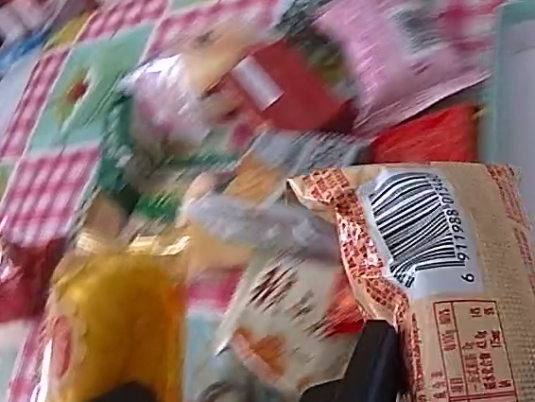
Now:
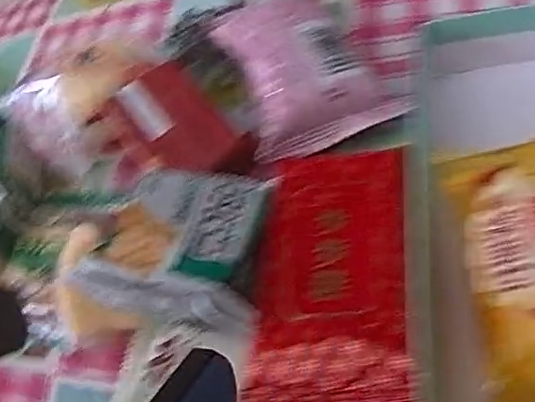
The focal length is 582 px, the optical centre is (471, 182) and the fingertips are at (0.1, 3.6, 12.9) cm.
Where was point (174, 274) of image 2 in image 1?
[281, 204]
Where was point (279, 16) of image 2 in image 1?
[374, 2]
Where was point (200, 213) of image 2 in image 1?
[306, 162]
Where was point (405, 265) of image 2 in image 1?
[481, 206]
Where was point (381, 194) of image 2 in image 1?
[460, 149]
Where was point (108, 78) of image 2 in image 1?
[224, 56]
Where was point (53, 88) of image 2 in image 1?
[174, 66]
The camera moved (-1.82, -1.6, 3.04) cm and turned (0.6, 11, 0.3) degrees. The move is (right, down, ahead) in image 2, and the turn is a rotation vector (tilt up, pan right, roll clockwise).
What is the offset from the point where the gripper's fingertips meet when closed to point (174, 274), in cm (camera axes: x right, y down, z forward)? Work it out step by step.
Match in image 1: (281, 204)
Lens distortion: too large to triangulate
Depth by eye ≈ 16.5 cm
Right of the camera ≈ -9.4 cm
Down from the camera ≈ 2.9 cm
Offset = (right, down, depth) - fingertips = (-9.4, 2.9, 16.5) - (0.1, 3.6, 12.9) = (-9.5, -0.7, 3.6) cm
Would the fingertips close on that exact spot? no
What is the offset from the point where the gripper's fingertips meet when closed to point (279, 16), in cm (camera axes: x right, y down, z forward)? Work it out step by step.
Match in image 1: (374, 2)
Lens distortion: too large to triangulate
Depth by eye ≈ 25.1 cm
Right of the camera ≈ -8.9 cm
Down from the camera ≈ -7.7 cm
Offset = (right, down, depth) - fingertips = (-8.9, -7.7, 25.1) - (0.1, 3.6, 12.9) = (-9.0, -11.3, 12.2) cm
Would the fingertips close on that exact spot? no
